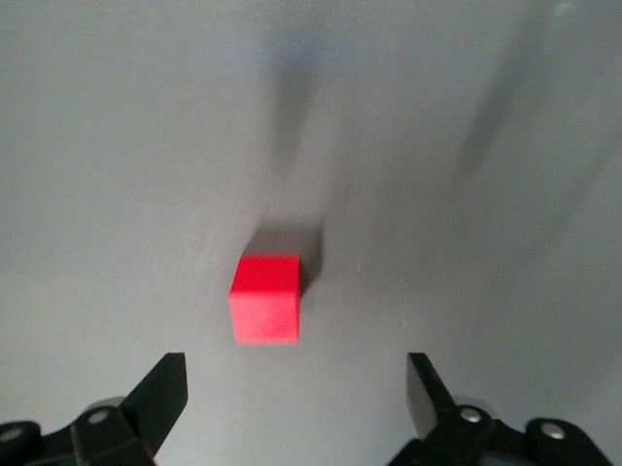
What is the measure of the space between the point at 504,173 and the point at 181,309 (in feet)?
0.667

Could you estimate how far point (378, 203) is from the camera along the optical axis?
20.0 centimetres

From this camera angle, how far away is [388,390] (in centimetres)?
27.7

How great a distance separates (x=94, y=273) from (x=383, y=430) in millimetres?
244

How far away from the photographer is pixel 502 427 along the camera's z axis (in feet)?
0.342

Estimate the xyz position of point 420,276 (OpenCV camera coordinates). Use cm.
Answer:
(6.4, 2.5, 22.4)

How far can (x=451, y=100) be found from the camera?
17.3 cm

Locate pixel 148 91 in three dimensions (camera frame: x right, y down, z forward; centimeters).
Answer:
(-7.6, -6.6, 17.2)

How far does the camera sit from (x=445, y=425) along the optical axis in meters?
0.101

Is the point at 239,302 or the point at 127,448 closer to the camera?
the point at 127,448

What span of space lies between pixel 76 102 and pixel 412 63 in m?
0.156

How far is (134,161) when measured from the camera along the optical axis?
18.9 cm

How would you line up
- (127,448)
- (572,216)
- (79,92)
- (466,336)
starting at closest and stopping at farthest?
(127,448) → (79,92) → (572,216) → (466,336)

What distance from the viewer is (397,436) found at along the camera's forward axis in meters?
0.306

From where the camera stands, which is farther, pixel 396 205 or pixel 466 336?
pixel 466 336

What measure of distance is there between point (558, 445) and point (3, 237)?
270mm

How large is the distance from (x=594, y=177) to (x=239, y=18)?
0.616 ft

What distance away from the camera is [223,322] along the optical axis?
24.4 centimetres

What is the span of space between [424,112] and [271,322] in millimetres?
130

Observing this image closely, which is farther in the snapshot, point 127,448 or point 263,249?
point 263,249

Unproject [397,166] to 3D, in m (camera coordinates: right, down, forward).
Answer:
(0.042, -0.034, 0.189)

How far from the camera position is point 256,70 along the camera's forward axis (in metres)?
0.167

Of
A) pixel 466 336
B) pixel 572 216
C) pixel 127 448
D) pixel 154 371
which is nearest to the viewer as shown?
pixel 127 448
